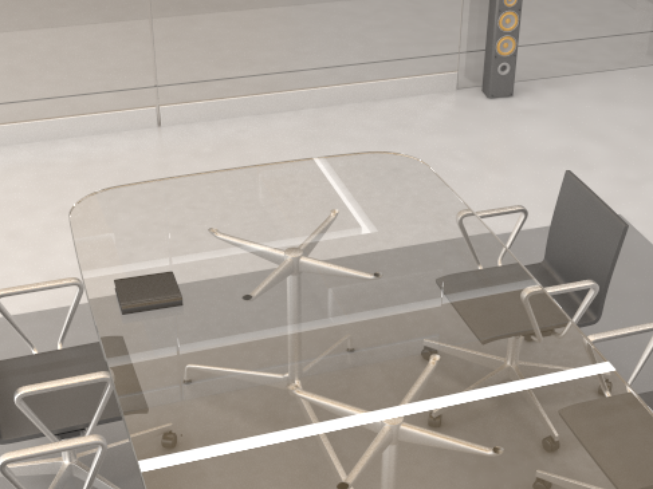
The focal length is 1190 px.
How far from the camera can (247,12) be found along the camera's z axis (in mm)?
6243

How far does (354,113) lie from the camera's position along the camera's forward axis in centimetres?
658

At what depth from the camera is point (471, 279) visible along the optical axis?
3.77m

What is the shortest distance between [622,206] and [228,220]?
239 cm

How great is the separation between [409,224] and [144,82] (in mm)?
2609

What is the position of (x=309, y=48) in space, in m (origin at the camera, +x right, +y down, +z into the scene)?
(-0.09, -1.04, 6.45)

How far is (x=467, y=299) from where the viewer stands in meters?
3.67

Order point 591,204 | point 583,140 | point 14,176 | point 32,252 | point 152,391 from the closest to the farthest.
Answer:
1. point 152,391
2. point 591,204
3. point 32,252
4. point 14,176
5. point 583,140

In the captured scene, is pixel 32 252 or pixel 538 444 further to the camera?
pixel 32 252

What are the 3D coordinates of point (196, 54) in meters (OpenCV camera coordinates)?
(-0.66, -0.97, 6.27)

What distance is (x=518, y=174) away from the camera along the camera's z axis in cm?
597

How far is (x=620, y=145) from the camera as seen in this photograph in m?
6.28

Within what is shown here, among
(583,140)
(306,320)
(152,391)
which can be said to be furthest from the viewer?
(583,140)

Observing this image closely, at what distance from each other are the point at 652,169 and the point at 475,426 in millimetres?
3289

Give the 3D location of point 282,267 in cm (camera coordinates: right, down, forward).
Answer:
(-14, 7, 383)

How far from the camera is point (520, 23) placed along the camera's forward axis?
6.80 metres

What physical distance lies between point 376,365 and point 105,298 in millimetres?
882

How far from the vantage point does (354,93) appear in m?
6.66

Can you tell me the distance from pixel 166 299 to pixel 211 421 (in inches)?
22.4

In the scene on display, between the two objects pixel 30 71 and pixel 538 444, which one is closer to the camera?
pixel 538 444

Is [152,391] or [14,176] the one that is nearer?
[152,391]

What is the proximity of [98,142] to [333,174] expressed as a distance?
221cm

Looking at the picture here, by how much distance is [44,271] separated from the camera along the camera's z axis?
5.16 metres
